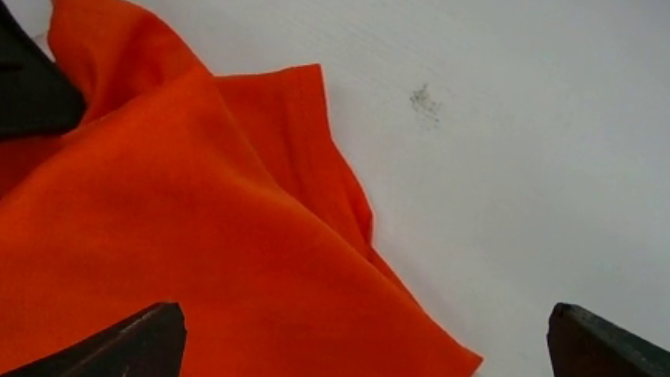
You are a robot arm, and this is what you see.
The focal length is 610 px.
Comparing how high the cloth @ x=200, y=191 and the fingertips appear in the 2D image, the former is higher.
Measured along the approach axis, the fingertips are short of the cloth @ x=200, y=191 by 7cm.
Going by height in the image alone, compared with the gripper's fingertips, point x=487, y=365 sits lower.
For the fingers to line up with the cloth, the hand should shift 6cm to the left.
